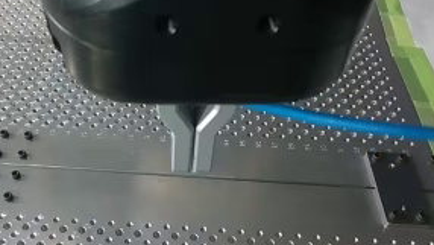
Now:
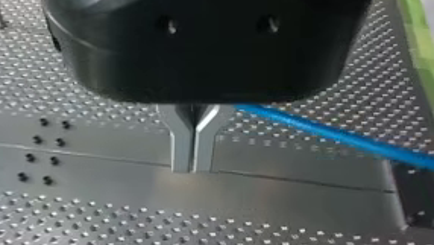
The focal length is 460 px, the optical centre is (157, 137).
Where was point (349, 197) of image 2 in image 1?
[330, 196]
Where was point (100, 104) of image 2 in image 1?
[67, 111]
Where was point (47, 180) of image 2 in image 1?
[9, 196]
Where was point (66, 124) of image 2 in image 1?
[29, 134]
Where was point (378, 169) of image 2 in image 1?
[359, 165]
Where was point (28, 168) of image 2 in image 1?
out of view
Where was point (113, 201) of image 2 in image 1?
[80, 215]
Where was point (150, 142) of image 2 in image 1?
[119, 149]
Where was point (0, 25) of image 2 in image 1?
out of view
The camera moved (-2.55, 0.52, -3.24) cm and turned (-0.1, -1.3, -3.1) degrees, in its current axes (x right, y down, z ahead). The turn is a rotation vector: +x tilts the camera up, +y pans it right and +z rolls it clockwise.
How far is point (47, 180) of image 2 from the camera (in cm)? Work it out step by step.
Match in image 1: (9, 196)
Lens distortion: small
Without the rotation = (9, 196) rotated by (0.1, 1.3, 3.1) degrees = (18, 187)
Disparity in x = 18 - 47 = -29 px
Pixels from centre = 18 - 157 = -139 px
Depth = (focal length * move right - pixels from centre * move ahead) / disparity = (460 * (-2.55) - (-139) * (-3.24)) / (-29) = (-1173 - 450.36) / (-29) = -1623.36 / (-29) = 56.0 cm
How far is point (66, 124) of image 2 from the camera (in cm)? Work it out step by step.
Match in image 1: (29, 134)
Lens distortion: small
Without the rotation = (29, 134) rotated by (0.1, 1.3, 3.1) degrees = (41, 127)
Disparity in x = 41 - 66 = -25 px
Pixels from centre = 41 - 157 = -116 px
Depth = (focal length * move right - pixels from centre * move ahead) / disparity = (460 * (-2.55) - (-116) * (-3.24)) / (-25) = (-1173 - 375.84) / (-25) = -1548.84 / (-25) = 62.0 cm
